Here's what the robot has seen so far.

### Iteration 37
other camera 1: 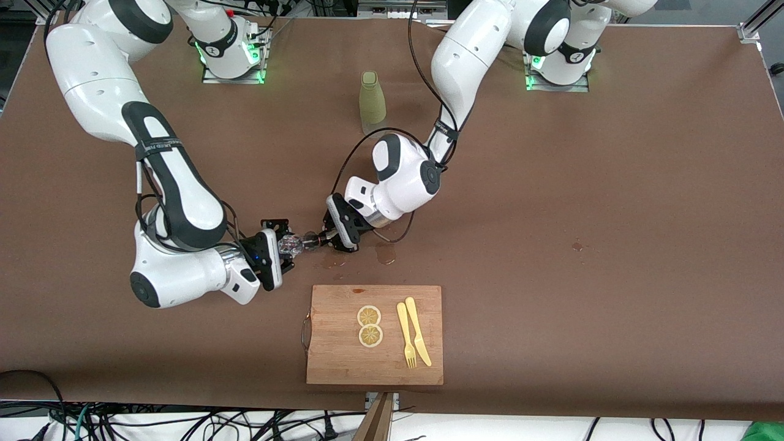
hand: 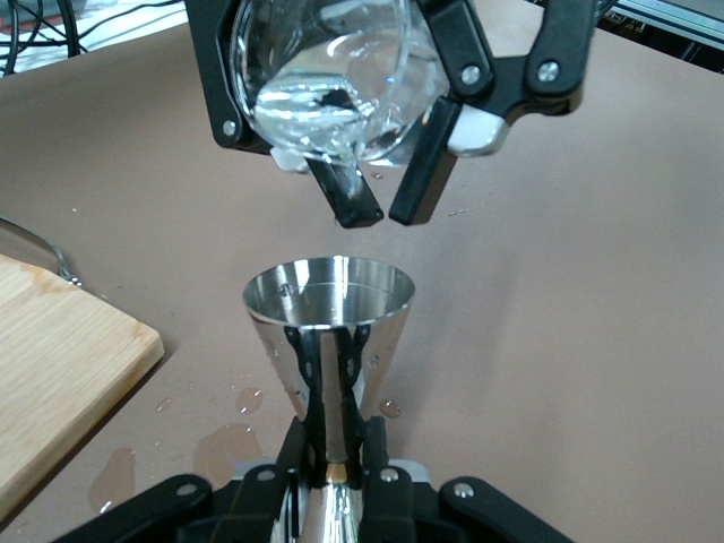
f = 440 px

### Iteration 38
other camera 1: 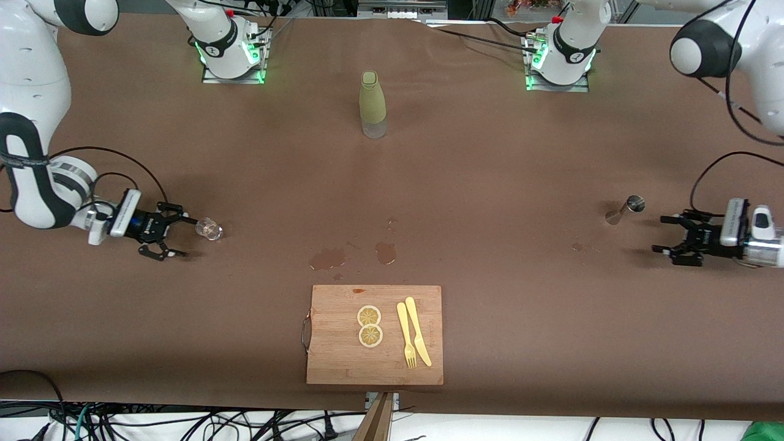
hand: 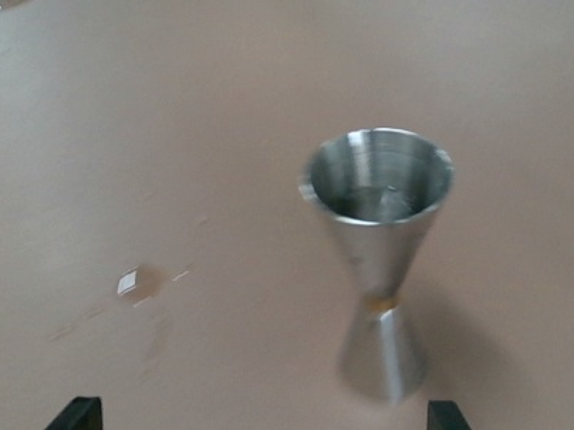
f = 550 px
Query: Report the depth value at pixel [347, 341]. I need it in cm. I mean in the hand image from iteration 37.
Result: It's 10.4 cm away.
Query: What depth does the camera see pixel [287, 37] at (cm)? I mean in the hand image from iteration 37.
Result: Pixel [287, 37] sits about 14.1 cm away.
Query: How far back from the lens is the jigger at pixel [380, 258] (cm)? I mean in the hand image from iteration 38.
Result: I'd say 21.4 cm.
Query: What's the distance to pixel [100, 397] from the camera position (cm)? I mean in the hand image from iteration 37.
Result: Maybe 19.9 cm.
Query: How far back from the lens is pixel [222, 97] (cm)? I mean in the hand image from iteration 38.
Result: Its depth is about 44.3 cm.
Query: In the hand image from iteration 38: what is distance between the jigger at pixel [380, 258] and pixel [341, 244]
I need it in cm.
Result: I'd say 1.6 cm.
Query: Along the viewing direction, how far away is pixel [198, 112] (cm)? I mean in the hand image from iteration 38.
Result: Looks like 42.9 cm.
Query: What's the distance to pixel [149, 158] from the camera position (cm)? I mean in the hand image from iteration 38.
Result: About 39.3 cm.
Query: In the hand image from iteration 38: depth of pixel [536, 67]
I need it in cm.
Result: It's roughly 42.3 cm from the lens.
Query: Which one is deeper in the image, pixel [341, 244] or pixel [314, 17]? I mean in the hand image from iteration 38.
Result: Pixel [314, 17], it's more distant.
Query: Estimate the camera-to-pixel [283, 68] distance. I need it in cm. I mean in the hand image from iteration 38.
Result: 46.6 cm, roughly.
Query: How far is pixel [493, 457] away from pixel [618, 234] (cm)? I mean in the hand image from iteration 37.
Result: 27.4 cm or so.
